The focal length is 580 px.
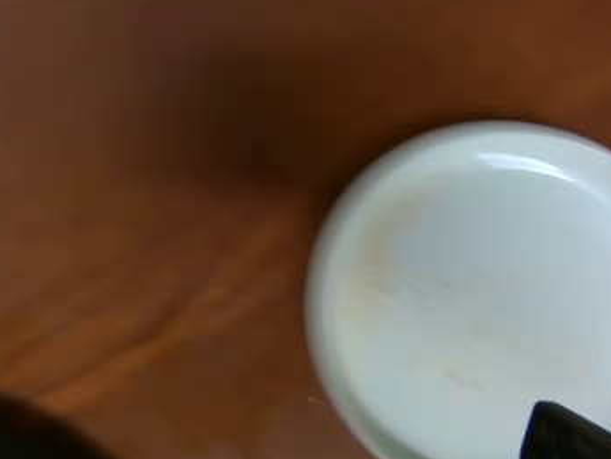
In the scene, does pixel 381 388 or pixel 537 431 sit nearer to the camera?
pixel 537 431

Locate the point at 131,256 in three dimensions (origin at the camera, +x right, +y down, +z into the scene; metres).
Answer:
(-0.104, 0.016, 0.334)

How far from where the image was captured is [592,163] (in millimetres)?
310

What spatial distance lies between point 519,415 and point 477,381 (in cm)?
2.5

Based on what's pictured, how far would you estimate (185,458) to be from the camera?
11.84 inches

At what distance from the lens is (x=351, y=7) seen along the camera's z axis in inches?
14.64

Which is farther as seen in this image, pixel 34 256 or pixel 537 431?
pixel 34 256

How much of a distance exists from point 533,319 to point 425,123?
124mm

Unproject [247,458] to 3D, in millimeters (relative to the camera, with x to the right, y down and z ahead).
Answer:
(-31, 121, 300)

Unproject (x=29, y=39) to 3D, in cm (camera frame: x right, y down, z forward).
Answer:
(-19.2, -13.2, 38.0)

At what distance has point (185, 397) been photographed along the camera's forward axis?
31.0 centimetres

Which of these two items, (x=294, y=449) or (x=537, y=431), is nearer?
(x=537, y=431)

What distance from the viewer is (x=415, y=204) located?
0.32m

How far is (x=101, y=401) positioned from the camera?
0.31 meters

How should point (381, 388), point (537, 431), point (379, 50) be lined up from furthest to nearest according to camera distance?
point (379, 50)
point (381, 388)
point (537, 431)

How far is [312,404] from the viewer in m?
0.31

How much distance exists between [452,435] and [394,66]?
212 mm

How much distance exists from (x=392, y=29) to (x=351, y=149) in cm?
8.4

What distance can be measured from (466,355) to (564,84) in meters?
0.17

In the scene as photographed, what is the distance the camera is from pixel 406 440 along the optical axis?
289 millimetres

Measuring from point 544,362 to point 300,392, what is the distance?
4.89 inches

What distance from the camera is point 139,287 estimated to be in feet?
1.08

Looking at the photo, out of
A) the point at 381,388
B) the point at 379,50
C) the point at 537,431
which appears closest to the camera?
the point at 537,431
